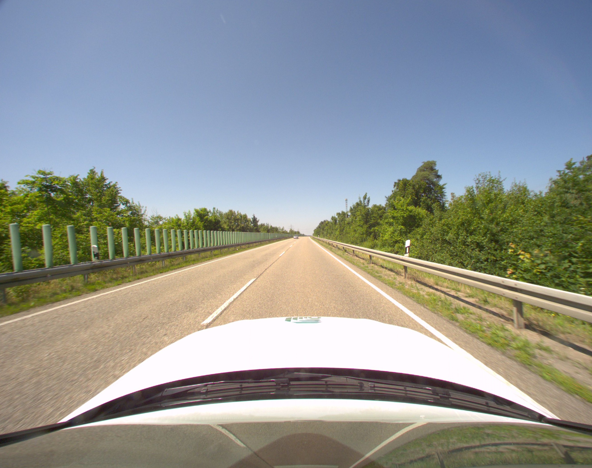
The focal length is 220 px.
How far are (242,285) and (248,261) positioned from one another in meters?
6.31

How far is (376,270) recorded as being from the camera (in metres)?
9.19

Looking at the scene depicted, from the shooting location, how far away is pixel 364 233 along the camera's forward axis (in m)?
27.7

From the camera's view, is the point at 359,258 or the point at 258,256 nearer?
the point at 359,258

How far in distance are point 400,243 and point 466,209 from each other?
551 centimetres

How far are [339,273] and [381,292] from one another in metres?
2.91

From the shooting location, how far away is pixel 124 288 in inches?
261

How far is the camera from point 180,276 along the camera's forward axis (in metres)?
8.52

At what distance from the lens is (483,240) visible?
8419 mm

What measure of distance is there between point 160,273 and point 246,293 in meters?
5.67

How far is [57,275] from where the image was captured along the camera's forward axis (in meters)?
6.18

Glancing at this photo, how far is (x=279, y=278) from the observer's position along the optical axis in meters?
7.75

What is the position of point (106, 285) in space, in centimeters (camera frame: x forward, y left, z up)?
(682, 597, -162)

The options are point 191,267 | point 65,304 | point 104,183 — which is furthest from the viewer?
point 104,183

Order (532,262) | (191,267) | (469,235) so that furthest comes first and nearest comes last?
(191,267), (469,235), (532,262)

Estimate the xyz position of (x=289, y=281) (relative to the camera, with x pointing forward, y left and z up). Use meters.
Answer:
(7.26, 0.36, -1.57)

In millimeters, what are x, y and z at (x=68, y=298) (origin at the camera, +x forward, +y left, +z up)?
(5673, 5936, -1662)

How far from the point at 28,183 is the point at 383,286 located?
16.9 m

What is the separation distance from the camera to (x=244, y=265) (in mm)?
11263

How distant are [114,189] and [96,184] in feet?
4.89

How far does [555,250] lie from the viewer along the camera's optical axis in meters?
6.45

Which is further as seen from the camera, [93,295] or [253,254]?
[253,254]

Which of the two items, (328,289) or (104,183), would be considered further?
(104,183)
